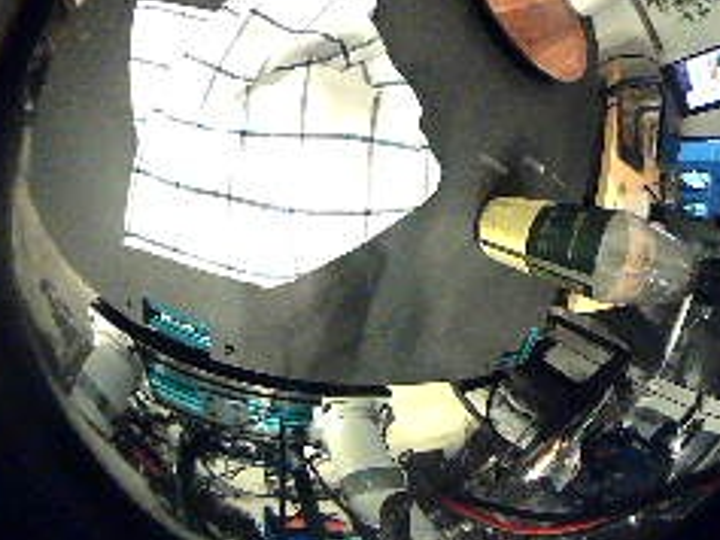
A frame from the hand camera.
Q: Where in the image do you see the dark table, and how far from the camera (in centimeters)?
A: <438, 226>, 24 centimeters
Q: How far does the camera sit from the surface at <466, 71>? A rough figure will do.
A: 18 centimeters
